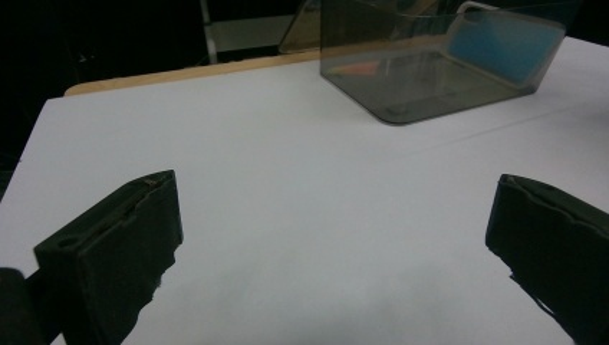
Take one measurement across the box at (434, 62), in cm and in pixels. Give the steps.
Actual size ≈ 25.6 cm
Opposite edges: (321, 62), (550, 62)
Apparent size = 550 - 321 = 229 px
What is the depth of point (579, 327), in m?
0.07
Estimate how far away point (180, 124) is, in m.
0.31
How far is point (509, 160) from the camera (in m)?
0.26
